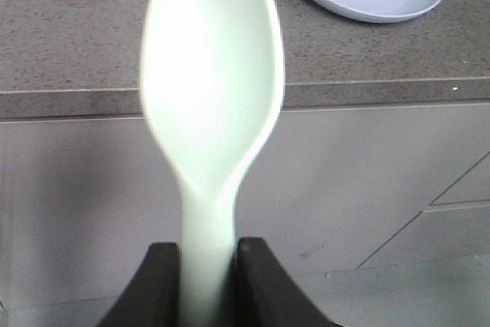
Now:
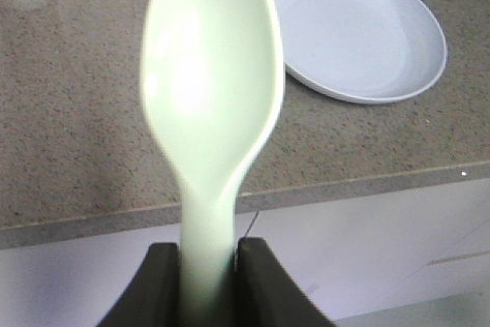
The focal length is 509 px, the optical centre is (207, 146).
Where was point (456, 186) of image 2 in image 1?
[447, 107]
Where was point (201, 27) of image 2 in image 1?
moved
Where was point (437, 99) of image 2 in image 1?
[436, 26]
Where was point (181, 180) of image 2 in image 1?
moved
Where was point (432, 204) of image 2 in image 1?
[428, 126]
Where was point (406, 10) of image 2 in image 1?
out of view
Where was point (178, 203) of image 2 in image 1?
hidden
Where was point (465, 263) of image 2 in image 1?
[464, 213]
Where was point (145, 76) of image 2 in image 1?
moved
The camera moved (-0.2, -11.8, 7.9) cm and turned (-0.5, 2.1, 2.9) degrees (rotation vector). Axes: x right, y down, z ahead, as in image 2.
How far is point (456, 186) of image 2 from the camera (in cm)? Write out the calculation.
Match in image 1: (447, 107)
Lens distortion: small
Corrected for the turn = (447, 107) rotated by (0.5, -2.1, -2.9) degrees = (422, 92)
Shift in y = 92 - 186 = -94 px
Pixels from centre = 92 - 146 = -54 px
Depth = (focal length * move down - pixels from centre * move ahead) / shift = (509 * (-11.8) - (-54) * 7.9) / (-94) = (-6006.2 - (-426.6)) / (-94) = -5579.6 / (-94) = 59.4 cm
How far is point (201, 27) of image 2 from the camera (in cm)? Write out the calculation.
Match in image 1: it moved, so can't triangulate
Depth by eye ~ 13.4 cm
